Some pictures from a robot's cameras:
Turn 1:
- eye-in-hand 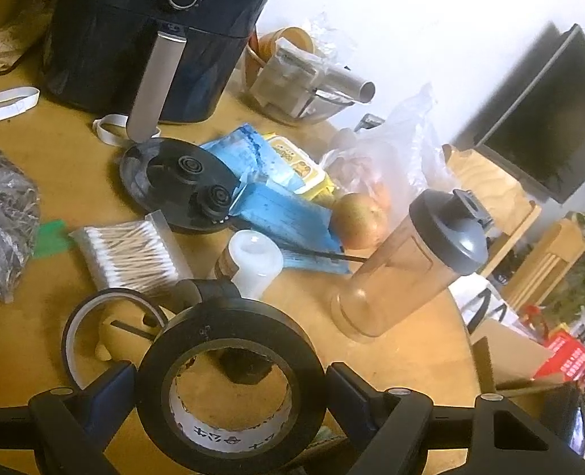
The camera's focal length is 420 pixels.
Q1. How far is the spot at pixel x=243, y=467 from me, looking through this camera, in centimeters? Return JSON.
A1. {"result_cm": 13}

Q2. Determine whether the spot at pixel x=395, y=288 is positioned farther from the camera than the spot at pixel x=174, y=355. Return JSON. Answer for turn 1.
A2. {"result": true}

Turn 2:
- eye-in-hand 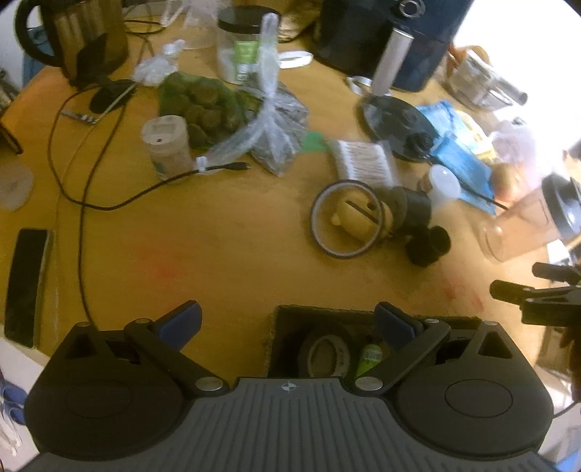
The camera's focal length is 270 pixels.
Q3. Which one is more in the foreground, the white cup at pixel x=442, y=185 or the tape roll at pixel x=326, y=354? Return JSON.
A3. {"result": "tape roll"}

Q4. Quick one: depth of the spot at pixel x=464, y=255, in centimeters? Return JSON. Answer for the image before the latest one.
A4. {"result_cm": 29}

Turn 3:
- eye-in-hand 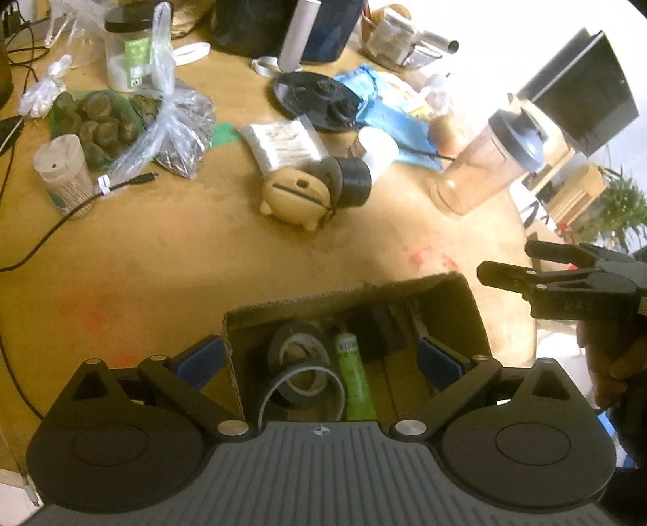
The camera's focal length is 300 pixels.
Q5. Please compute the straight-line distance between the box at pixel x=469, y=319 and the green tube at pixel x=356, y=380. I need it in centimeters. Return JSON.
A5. {"result_cm": 11}

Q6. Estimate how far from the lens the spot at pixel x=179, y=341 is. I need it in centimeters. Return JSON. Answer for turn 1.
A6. {"result_cm": 13}

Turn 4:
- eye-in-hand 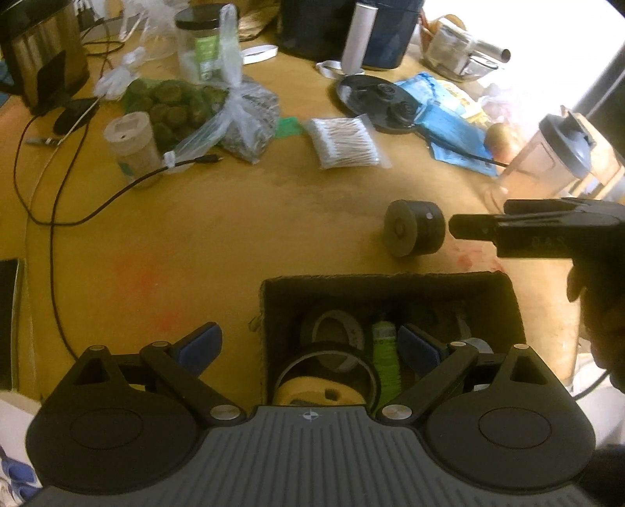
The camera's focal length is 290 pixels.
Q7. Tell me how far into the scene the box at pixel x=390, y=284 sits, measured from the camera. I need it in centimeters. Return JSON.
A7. {"result_cm": 21}

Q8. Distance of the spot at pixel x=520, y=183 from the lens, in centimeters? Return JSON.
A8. {"result_cm": 29}

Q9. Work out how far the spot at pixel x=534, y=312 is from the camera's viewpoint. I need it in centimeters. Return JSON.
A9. {"result_cm": 29}

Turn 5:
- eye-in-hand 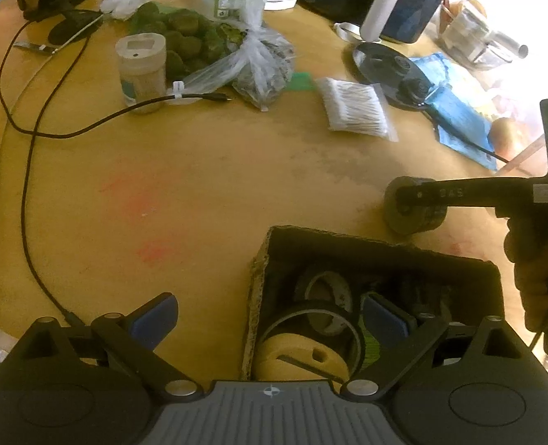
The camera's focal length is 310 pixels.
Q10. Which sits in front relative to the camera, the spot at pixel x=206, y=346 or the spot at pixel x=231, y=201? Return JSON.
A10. {"result": "spot at pixel x=206, y=346"}

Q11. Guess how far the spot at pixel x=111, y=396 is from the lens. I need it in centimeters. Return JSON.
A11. {"result_cm": 5}

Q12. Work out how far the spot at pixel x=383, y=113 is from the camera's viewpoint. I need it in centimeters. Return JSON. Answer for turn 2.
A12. {"result_cm": 36}

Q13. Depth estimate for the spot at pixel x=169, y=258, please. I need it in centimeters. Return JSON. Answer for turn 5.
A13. {"result_cm": 23}

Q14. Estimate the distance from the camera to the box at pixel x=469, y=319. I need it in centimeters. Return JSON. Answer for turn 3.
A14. {"result_cm": 24}

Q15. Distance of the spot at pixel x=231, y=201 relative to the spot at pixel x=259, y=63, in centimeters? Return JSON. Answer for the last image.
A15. {"result_cm": 16}

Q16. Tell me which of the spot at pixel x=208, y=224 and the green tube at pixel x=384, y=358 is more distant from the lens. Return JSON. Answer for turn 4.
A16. {"result": "spot at pixel x=208, y=224"}

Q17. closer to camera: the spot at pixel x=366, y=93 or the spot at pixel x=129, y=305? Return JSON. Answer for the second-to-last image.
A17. {"result": "spot at pixel x=129, y=305"}

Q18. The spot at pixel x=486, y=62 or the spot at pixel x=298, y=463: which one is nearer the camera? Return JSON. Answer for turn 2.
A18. {"result": "spot at pixel x=298, y=463"}

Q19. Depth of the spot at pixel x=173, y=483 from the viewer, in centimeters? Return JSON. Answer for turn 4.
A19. {"result_cm": 4}

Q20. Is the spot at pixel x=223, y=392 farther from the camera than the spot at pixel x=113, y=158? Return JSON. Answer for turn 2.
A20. {"result": false}

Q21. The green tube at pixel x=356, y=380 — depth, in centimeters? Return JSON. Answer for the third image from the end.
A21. {"result_cm": 23}

